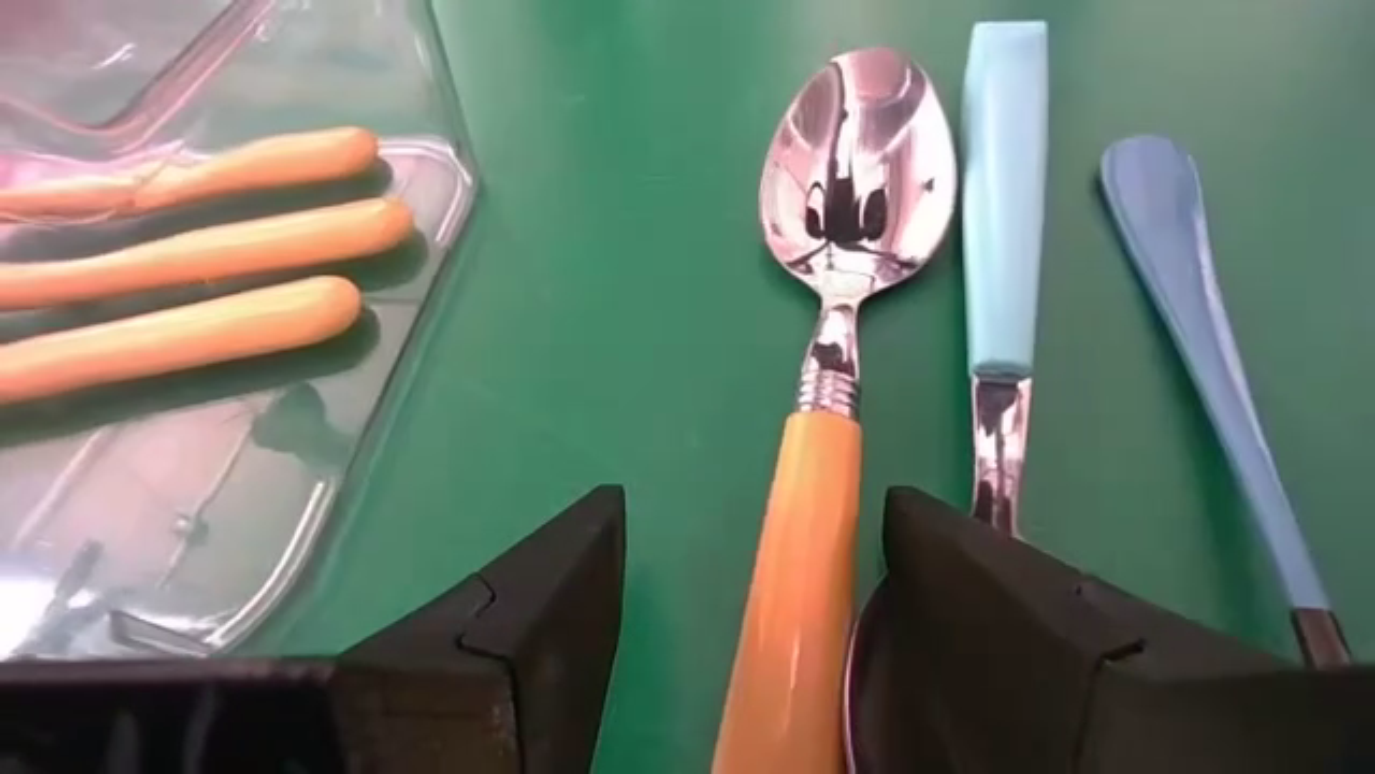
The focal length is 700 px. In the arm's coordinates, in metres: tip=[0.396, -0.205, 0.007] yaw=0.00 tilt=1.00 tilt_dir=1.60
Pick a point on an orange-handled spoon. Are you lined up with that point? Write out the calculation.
Orange-handled spoon: at (828, 388)
Where the gripper would land if it went straight down: (758, 515)
Offset right in the picture ~ 0.013 m
Offset up in the picture ~ 0.022 m
Picture right, in the arm's axes = (cos(yaw), sin(yaw)) = (cos(0.00), sin(0.00)) = (1.000, 0.000)
Picture up, in the arm's axes = (-sin(yaw), cos(yaw)) = (0.000, 1.000)
Move = offset right * picture right + offset up * picture up = 0.013 * (1.000, 0.000) + 0.022 * (0.000, 1.000) = (0.013, 0.022) m
Goal = tip + move = (0.396, -0.205) + (0.013, 0.022) = (0.409, -0.183) m
Distance to move = sqrt(0.013**2 + 0.022**2) = 0.026 m
Lined up (within 0.02 m)? 0.026 >= 0.02, so no
